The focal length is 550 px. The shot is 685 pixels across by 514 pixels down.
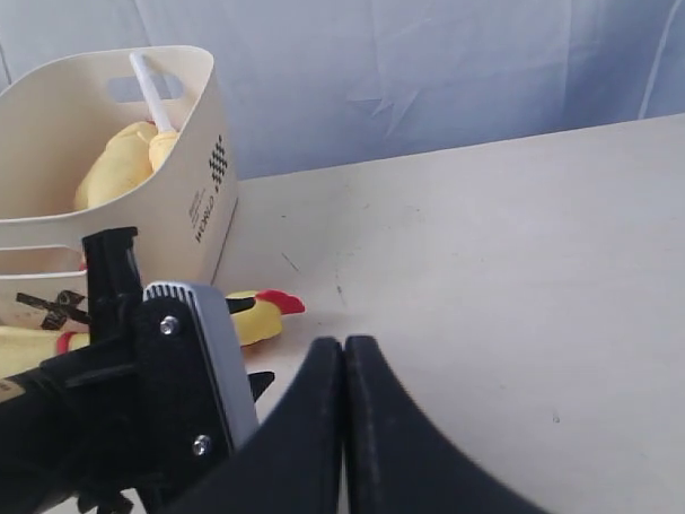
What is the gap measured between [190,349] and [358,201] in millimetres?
384

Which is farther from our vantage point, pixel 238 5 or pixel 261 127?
pixel 261 127

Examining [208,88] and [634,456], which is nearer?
[634,456]

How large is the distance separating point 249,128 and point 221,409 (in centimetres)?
56.1

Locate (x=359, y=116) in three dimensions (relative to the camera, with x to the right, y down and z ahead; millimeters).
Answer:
(21, -175, 686)

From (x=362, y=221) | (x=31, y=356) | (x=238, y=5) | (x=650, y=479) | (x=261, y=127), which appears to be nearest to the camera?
(x=650, y=479)

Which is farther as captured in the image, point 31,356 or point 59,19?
point 59,19

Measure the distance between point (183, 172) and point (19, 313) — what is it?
153 mm

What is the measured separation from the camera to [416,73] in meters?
0.652

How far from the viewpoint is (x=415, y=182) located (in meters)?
0.556

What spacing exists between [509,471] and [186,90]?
16.60 inches

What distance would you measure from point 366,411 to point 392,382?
0.010 metres

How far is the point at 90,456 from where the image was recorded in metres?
0.186

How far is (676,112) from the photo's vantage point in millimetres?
721

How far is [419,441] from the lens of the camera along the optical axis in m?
0.078

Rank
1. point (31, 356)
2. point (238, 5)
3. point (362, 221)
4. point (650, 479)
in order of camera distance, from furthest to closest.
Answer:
point (238, 5) → point (362, 221) → point (31, 356) → point (650, 479)

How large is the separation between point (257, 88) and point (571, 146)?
14.05 inches

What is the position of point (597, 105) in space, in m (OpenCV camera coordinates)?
(0.322, -0.191, 0.697)

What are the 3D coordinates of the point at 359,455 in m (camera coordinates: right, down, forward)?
(0.002, 0.026, 0.075)

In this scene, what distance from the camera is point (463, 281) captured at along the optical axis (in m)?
0.452

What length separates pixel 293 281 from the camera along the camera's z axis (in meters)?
0.473

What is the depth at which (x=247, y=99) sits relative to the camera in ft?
2.171

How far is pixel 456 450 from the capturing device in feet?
0.250
